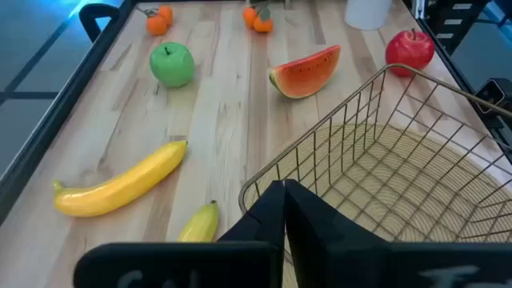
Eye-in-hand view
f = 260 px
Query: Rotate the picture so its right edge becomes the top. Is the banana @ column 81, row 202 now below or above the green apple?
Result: below
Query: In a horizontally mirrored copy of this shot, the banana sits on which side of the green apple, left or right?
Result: right
